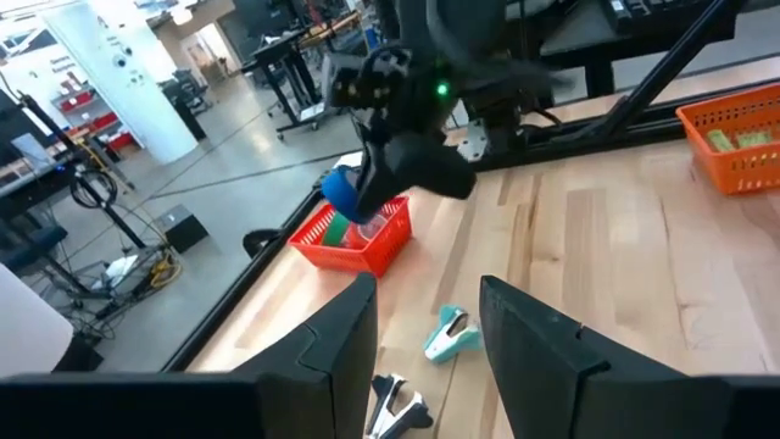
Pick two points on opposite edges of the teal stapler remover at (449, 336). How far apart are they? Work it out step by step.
True span ~ 4.4 cm
Edges: (440, 311), (457, 354)
Apparent span = sqrt((457 - 440)**2 + (354 - 311)**2) = 46 px
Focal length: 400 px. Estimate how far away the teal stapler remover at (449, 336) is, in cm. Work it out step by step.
Depth = focal length * true span / apparent span = 400 * 4.4 / 46 = 38.3 cm
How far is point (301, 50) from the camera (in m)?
3.519
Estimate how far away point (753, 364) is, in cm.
26.8
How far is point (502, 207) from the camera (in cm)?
51.9
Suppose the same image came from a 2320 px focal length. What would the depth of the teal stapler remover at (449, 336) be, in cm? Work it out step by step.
Depth = focal length * true span / apparent span = 2320 * 4.4 / 46 = 221.9 cm
